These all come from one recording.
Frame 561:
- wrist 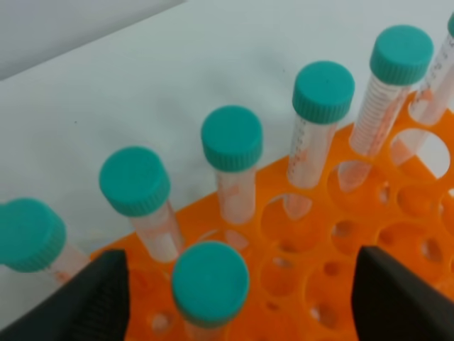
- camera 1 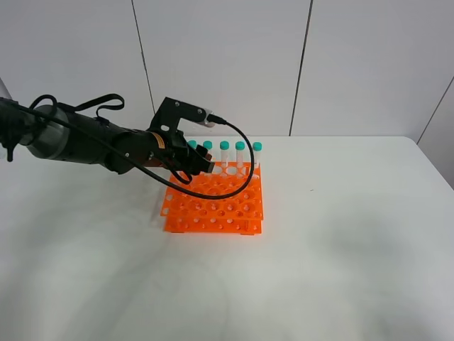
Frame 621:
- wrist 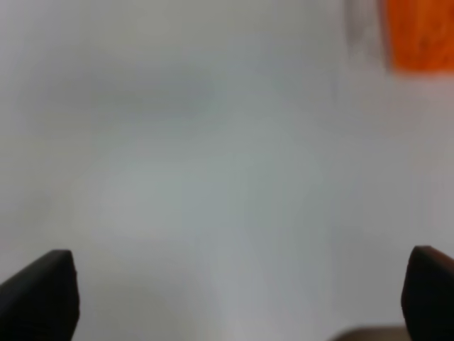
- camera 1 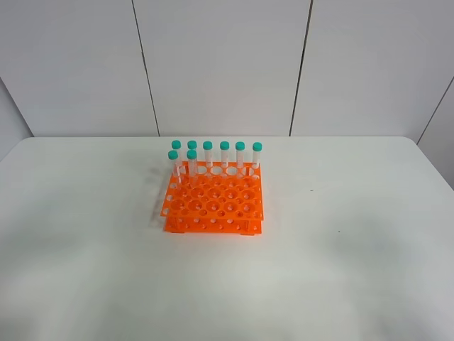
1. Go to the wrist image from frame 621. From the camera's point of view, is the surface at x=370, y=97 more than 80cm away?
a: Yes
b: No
b
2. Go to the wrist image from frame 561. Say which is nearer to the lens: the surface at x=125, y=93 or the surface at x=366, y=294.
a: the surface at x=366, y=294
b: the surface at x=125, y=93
a
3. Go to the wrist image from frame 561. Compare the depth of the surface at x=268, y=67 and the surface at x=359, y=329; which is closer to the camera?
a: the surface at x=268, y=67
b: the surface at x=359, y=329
b
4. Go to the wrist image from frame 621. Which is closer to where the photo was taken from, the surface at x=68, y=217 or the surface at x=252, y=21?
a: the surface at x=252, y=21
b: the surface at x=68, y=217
b
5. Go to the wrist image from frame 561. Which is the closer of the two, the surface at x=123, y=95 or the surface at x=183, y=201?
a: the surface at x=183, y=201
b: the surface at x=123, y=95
a
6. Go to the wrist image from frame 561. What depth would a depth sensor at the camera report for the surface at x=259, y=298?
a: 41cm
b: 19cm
b
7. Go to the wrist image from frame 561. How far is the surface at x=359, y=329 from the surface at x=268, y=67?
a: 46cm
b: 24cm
b
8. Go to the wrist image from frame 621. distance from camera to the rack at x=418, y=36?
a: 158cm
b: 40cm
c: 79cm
b
